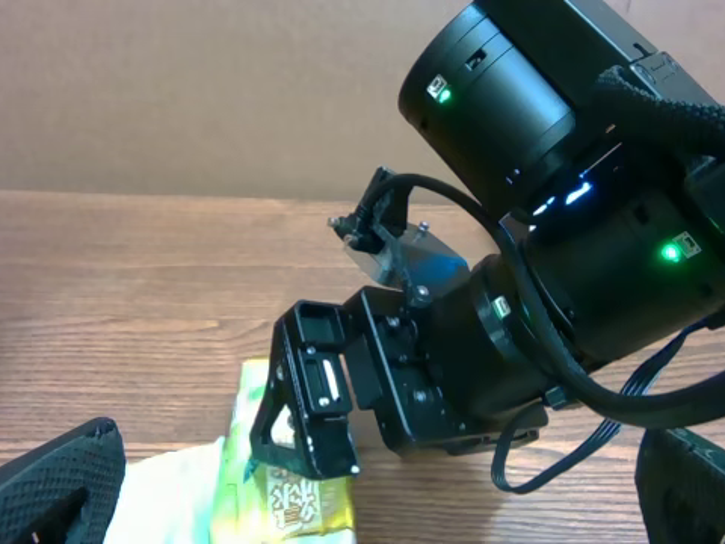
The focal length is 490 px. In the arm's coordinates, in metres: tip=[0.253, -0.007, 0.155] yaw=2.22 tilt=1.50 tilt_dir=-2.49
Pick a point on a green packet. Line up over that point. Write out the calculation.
Green packet: pixel (274, 506)
Spot straight below the gripper: below the picture
Gap right in the picture ≈ -0.031 m
Gap up in the picture ≈ 0.061 m
Picture right, in the arm's axes = (cos(yaw), sin(yaw)) = (cos(2.22), sin(2.22)) = (-0.605, 0.797)
Picture up, in the arm's axes = (-sin(yaw), cos(yaw)) = (-0.797, -0.605)
Move = gap right × picture right + gap up × picture up = -0.031 × (-0.605, 0.797) + 0.061 × (-0.797, -0.605) = (-0.030, -0.062) m
Goal = tip + move = (0.253, -0.007) + (-0.030, -0.062) = (0.223, -0.069) m
Length of the move = √((-0.030)² + (-0.062)²) = 0.069 m
Already lined up (within 0.02 m)? 0.069 ≥ 0.02, so no
